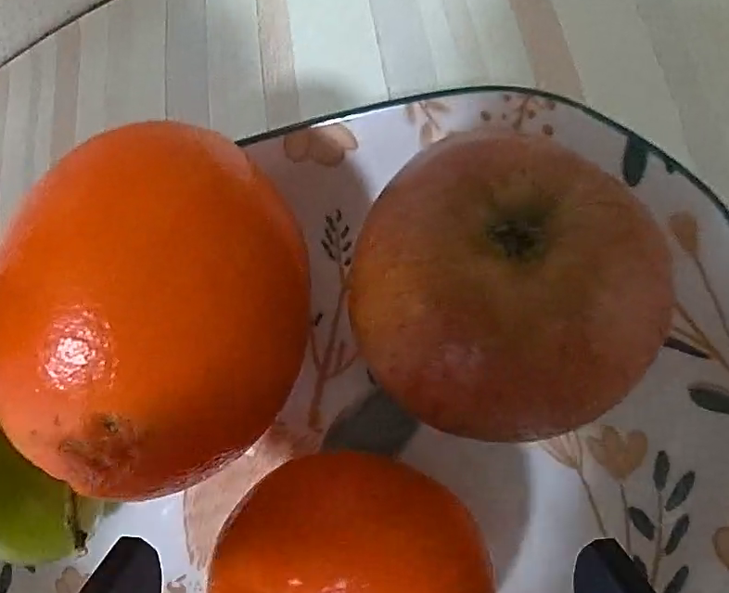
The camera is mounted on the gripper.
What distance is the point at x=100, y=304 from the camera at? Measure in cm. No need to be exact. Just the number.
9

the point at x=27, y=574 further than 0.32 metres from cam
No.

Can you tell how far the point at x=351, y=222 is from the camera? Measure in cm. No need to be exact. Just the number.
15

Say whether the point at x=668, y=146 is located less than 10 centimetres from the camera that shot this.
No.

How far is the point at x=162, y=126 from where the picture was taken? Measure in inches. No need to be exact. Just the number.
4

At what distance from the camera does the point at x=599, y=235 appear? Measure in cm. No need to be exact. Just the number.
8

